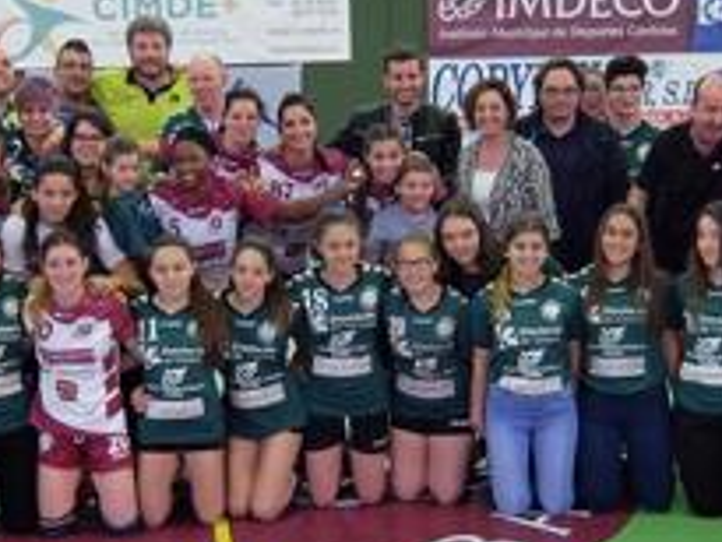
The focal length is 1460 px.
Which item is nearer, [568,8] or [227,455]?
[227,455]

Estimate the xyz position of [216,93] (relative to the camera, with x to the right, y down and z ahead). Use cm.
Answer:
(-72, -89, 723)

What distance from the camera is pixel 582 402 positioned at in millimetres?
6130

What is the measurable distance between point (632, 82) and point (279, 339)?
2320 millimetres

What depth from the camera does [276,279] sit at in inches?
239

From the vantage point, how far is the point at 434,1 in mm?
14005

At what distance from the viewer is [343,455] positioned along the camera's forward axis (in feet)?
21.0

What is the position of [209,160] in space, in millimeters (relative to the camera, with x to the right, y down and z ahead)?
(-690, -509, 6636)

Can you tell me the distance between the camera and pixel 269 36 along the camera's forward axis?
45.7ft

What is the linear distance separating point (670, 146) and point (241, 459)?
247 cm

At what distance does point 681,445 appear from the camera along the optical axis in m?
6.08

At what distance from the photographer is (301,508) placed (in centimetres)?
624

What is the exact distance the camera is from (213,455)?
600cm

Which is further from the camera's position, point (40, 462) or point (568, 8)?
point (568, 8)

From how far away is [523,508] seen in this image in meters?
6.10

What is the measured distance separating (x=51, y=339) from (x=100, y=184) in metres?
0.82

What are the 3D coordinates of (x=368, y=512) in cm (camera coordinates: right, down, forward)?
(3, 100, 619)

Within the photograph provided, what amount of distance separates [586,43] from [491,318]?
28.2 feet

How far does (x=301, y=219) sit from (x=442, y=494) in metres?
1.44

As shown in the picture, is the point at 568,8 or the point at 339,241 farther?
the point at 568,8

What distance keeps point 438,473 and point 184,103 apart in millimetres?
2556
